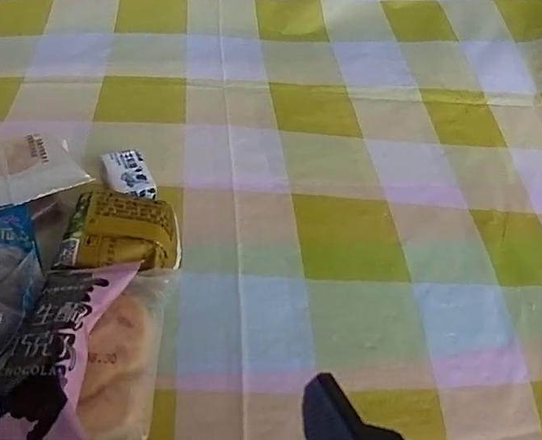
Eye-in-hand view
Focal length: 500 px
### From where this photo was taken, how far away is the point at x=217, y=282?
It's 22.1cm away.

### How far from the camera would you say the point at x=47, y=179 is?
Roughly 20.2cm from the viewpoint.

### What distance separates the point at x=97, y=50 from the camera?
I'd say 33.9cm.

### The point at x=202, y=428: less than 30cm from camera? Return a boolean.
true

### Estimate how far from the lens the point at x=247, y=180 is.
I'd estimate 26.9cm.

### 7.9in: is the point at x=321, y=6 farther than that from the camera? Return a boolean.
true

